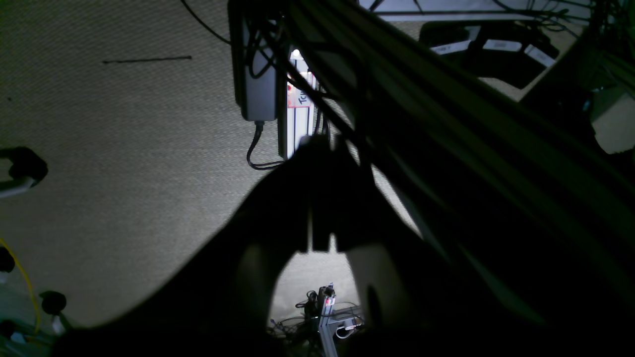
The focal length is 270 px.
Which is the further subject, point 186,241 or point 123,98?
point 186,241

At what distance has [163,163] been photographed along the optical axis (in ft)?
2.20

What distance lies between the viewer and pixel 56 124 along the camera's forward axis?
1.834ft

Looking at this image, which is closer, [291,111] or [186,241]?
[291,111]

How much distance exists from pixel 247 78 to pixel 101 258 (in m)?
0.76

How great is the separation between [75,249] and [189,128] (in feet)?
1.83

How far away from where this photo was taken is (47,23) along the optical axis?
1.497 ft

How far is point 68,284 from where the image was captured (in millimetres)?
881

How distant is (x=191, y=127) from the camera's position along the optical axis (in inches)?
24.64

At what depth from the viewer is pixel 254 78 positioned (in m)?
0.54

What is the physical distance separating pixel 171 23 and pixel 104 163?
0.38 m

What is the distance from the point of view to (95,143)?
1.974 ft

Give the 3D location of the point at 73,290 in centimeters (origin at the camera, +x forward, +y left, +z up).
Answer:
(90.5, 85.1, -37.2)

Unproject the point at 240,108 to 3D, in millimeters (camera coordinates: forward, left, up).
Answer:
(591, 180, 160)

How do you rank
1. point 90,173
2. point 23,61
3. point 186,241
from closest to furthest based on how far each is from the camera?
1. point 23,61
2. point 90,173
3. point 186,241

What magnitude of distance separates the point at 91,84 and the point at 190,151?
0.23 metres

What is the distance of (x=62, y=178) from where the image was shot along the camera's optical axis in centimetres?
63.8

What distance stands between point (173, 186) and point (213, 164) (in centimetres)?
12.8

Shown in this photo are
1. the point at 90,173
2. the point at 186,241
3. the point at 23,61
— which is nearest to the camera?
the point at 23,61

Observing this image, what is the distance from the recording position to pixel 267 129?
67.0 centimetres

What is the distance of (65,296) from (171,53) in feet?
3.17

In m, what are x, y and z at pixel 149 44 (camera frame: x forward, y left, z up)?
(0.506, 0.328, 0.260)

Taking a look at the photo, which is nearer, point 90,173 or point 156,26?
point 156,26
